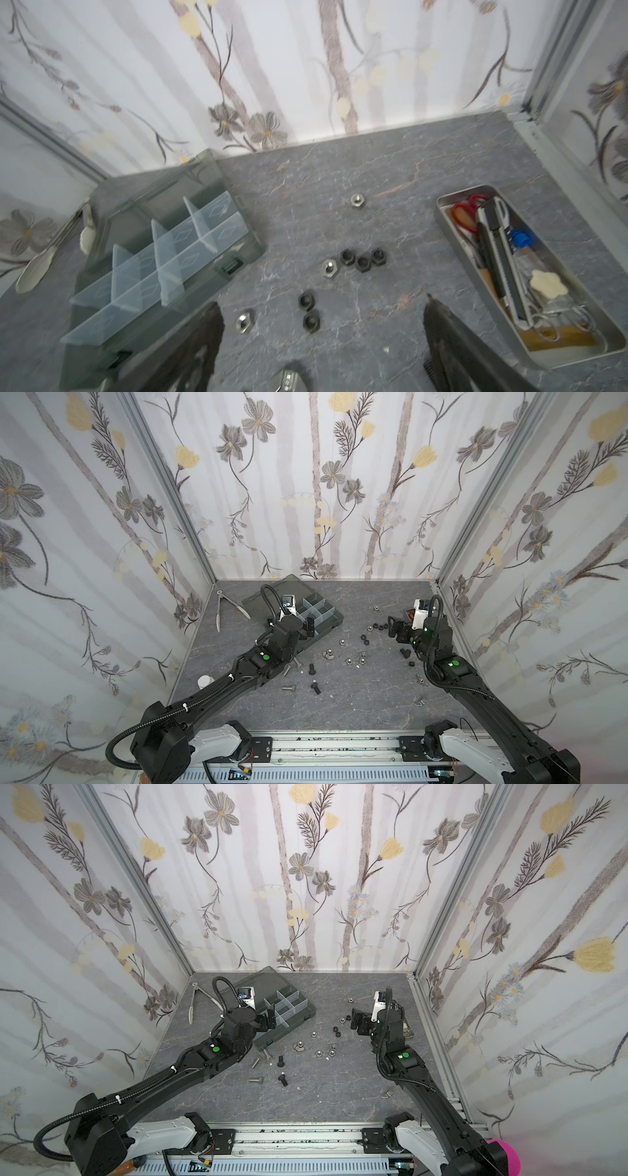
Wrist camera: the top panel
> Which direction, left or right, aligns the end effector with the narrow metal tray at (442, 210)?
right
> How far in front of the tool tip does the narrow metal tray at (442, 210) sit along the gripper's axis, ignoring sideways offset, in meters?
0.212
